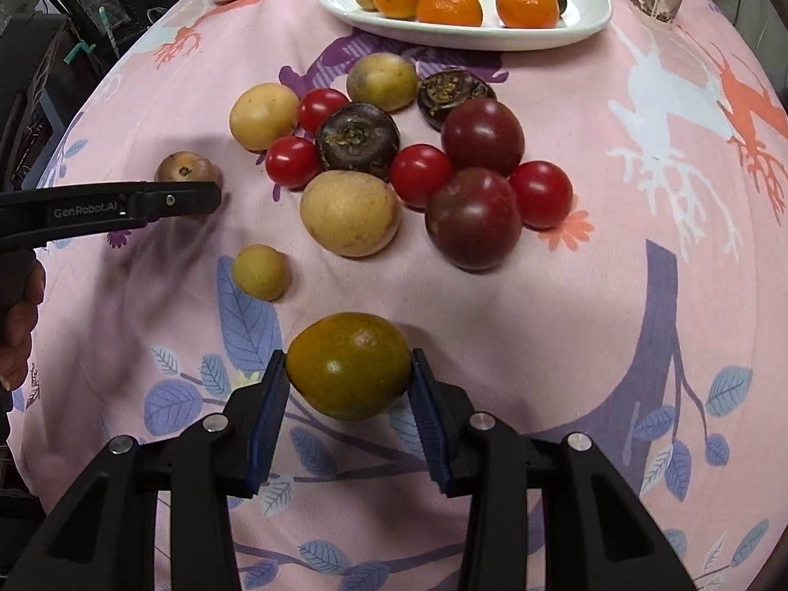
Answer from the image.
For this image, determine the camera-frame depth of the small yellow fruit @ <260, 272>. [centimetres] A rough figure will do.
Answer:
15 cm
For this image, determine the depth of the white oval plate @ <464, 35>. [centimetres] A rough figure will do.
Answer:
15 cm
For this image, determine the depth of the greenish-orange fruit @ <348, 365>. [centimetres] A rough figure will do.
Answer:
10 cm
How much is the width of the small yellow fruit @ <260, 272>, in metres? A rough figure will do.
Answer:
0.03 m
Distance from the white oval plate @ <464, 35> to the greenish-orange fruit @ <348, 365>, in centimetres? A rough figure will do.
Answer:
19 cm
